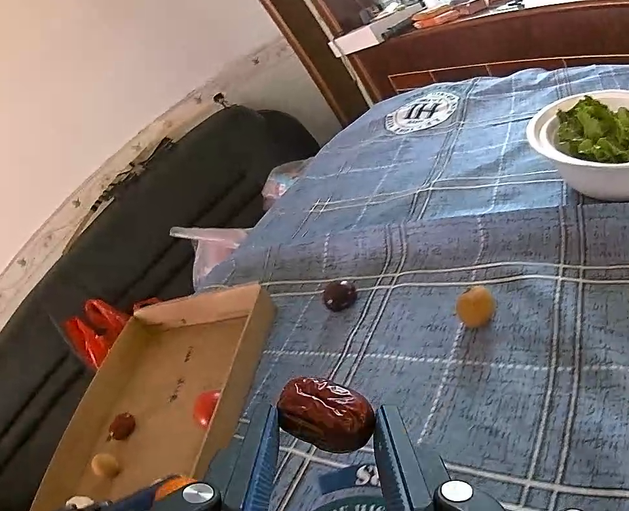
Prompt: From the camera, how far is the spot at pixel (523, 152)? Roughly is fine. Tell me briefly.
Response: Roughly 38 cm from the viewpoint.

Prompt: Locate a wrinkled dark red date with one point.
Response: (326, 414)

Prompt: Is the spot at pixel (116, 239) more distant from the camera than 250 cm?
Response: Nope.

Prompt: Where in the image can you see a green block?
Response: I'd need a view that shows the green block, and this one doesn't.

